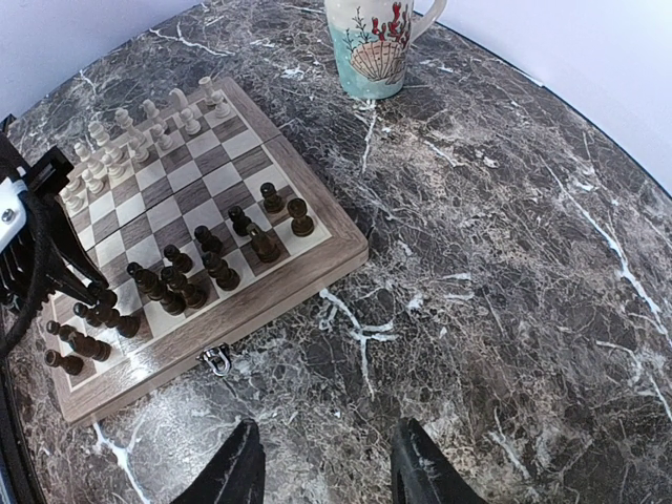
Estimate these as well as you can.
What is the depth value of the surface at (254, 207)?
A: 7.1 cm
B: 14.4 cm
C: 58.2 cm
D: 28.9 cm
D: 28.9 cm

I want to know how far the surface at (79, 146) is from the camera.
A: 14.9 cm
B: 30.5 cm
B: 30.5 cm

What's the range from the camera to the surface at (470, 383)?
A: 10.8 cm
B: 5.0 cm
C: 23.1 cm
C: 23.1 cm

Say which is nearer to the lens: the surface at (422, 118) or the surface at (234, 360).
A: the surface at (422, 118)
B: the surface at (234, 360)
B: the surface at (234, 360)

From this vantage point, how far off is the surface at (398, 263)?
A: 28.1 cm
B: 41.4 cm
A: 28.1 cm

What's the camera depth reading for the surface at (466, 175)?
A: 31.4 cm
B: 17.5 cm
A: 31.4 cm

